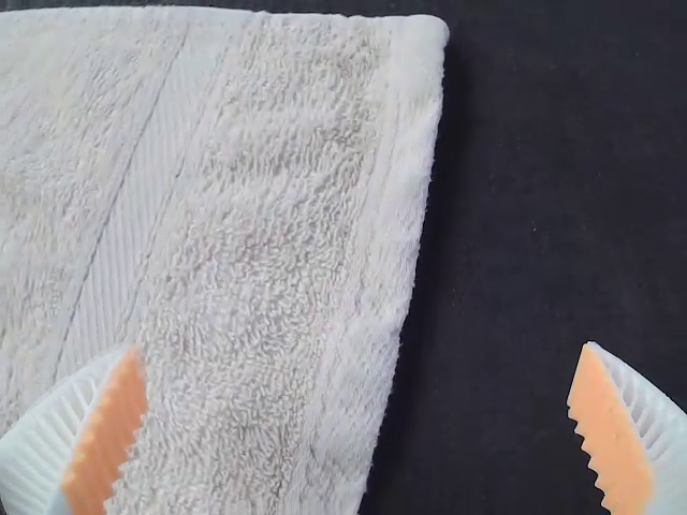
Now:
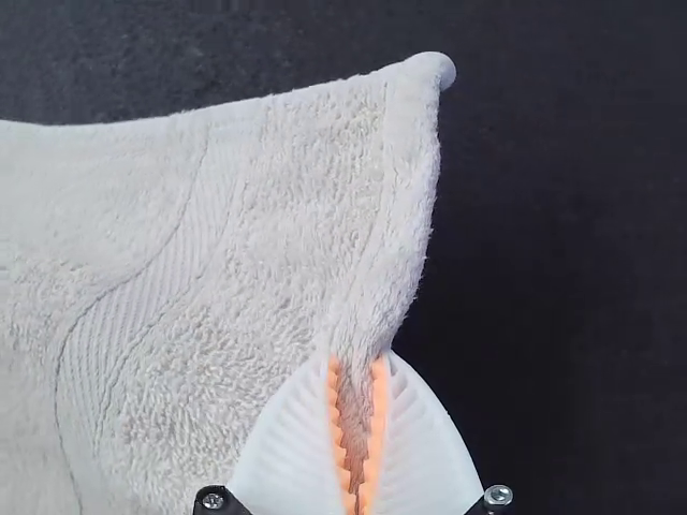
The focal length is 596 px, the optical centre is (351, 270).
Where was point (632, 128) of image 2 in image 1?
[631, 32]
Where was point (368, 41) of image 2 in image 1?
out of view
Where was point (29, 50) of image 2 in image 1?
out of view
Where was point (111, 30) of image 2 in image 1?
out of view
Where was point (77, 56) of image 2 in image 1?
out of view
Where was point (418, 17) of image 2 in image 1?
out of view
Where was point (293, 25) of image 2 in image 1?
out of view
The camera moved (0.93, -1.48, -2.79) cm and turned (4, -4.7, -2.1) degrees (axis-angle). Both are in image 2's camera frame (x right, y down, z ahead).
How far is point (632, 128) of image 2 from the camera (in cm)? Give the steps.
In image 1: (631, 32)
Lens distortion: too large to triangulate
Estimated depth ≈ 19.6 cm
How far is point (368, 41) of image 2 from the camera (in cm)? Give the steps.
In image 1: out of view, so can't triangulate
Estimated depth ≈ 22.5 cm
